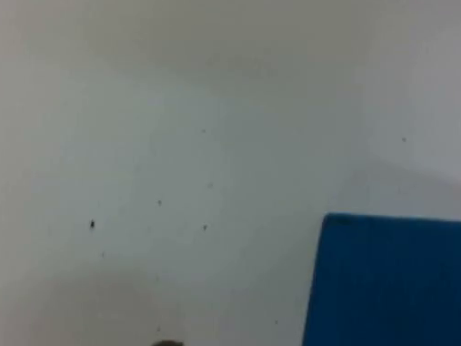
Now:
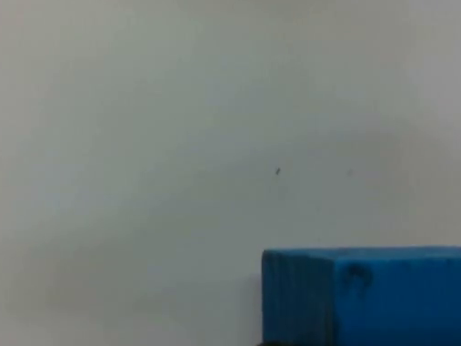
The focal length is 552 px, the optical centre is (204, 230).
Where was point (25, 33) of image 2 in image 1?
out of view
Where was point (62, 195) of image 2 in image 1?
out of view
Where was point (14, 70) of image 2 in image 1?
out of view
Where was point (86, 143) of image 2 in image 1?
out of view
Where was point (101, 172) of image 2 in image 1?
out of view
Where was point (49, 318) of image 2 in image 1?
out of view
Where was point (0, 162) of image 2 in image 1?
out of view
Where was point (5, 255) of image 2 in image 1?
out of view
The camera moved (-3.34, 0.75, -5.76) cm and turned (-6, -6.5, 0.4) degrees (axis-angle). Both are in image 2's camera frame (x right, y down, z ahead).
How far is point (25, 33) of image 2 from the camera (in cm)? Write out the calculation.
In image 1: out of view, so can't triangulate
Estimated depth ≈ 13.8 cm
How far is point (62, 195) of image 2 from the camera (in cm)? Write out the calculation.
In image 1: out of view, so can't triangulate
Estimated depth ≈ 14.7 cm
